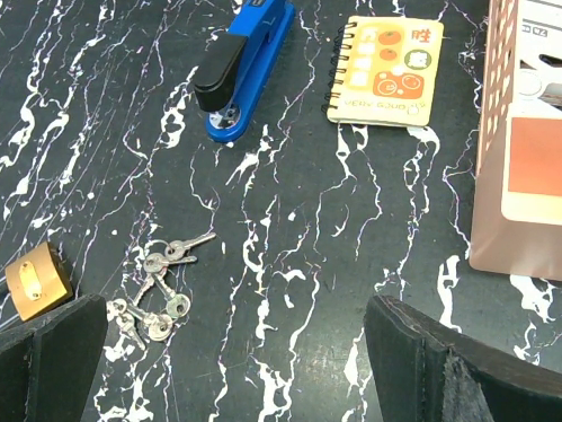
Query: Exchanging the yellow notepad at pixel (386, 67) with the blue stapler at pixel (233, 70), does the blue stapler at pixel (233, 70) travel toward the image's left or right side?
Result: Right
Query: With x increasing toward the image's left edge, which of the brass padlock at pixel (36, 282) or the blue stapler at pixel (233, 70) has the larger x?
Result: The brass padlock
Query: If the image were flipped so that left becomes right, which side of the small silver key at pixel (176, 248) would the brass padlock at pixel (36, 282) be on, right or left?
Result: Right
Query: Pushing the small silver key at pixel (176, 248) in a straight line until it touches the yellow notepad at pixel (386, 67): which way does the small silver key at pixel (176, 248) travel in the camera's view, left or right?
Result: Right
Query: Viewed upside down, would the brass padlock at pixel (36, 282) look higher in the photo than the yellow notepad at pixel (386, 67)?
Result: Yes
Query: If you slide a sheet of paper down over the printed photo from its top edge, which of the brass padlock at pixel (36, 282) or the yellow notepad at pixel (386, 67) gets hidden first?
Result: The yellow notepad
